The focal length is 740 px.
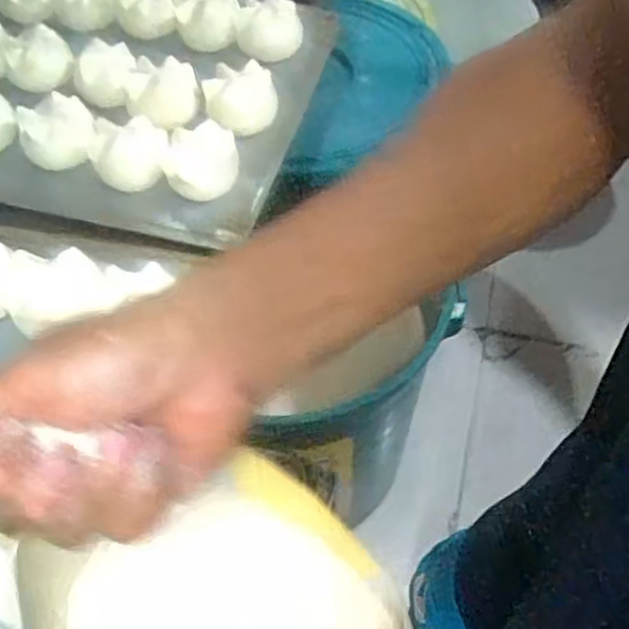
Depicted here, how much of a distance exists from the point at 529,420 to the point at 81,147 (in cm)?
98.5

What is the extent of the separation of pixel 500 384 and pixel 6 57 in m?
0.97

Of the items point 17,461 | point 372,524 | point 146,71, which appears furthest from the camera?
point 372,524

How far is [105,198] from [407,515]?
0.85m

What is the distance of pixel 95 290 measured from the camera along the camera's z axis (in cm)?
52.6

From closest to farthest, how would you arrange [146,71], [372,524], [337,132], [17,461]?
1. [17,461]
2. [146,71]
3. [337,132]
4. [372,524]

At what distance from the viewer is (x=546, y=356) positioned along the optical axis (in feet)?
4.43

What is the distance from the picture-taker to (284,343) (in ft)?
0.95

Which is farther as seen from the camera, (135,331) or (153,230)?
(153,230)

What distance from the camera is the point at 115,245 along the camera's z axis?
580 mm

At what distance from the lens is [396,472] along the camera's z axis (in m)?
1.28

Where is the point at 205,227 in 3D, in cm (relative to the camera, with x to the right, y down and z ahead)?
(-8.7, -6.9, 59.1)

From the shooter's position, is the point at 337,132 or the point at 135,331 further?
the point at 337,132

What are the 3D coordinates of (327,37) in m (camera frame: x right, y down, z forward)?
(0.013, -0.265, 0.719)

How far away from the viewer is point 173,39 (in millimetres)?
724

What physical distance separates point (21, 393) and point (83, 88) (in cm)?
49.1

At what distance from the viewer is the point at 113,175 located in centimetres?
61.4

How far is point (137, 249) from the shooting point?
0.58 m

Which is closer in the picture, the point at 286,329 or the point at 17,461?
the point at 17,461

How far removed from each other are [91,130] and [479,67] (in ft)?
1.22

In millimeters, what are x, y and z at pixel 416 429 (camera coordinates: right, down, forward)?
(180, 204, 1299)

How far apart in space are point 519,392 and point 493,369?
66mm

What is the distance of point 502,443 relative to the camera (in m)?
1.32
